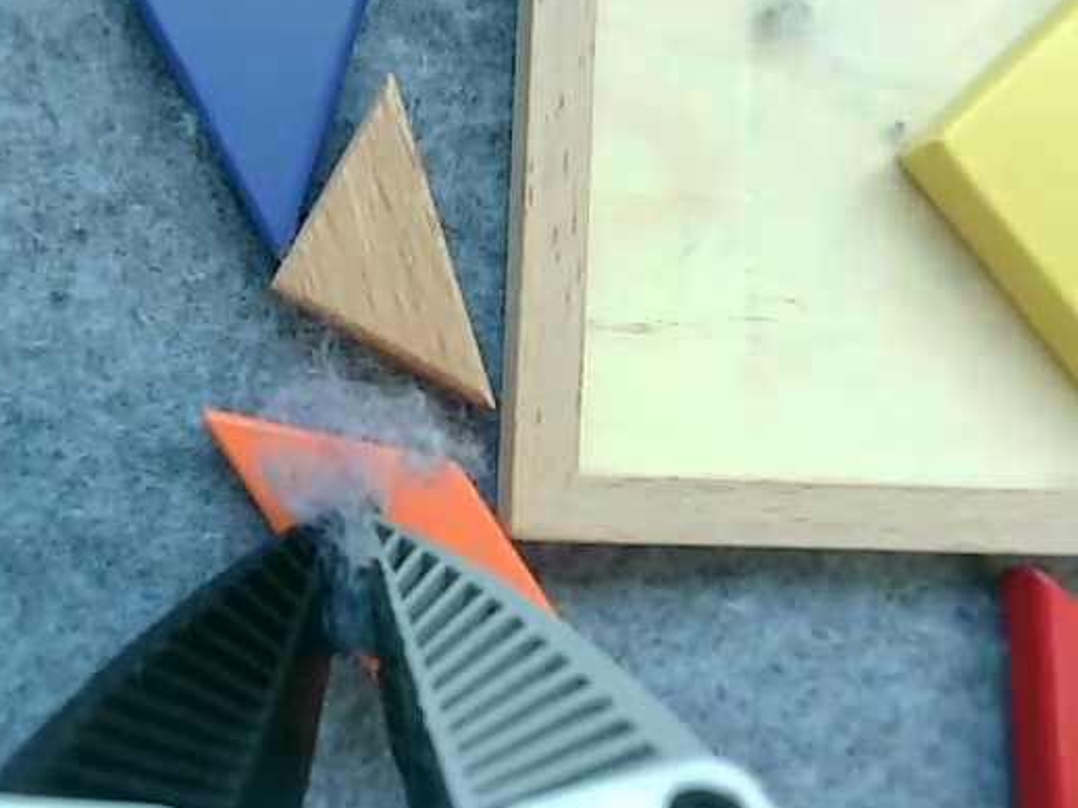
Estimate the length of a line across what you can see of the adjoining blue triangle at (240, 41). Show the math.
True size ≈ 2.7 cm
Endpoints: (142, 12), (343, 73)
Size in pixels = √((343 − 142)² + (73 − 12)²) = 210 px
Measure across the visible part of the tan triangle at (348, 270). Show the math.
True size ≈ 2.3 cm
Endpoints: (278, 292), (443, 241)
Size in pixels = √((443 − 278)² + (292 − 241)²) = 173 px
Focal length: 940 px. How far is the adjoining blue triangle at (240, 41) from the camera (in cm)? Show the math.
Depth = focal length × true size / size in pixels = 940 × 2.7 / 210 = 12.1 cm
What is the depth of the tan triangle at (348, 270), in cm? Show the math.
Depth = focal length × true size / size in pixels = 940 × 2.3 / 173 = 12.5 cm
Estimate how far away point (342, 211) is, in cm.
12.5
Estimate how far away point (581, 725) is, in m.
0.084
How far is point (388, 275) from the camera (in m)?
0.125
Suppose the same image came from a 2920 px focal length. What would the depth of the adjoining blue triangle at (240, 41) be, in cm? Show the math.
Depth = focal length × true size / size in pixels = 2920 × 2.7 / 210 = 37.5 cm
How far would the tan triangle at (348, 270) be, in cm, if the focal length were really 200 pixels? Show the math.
Depth = focal length × true size / size in pixels = 200 × 2.3 / 173 = 2.7 cm
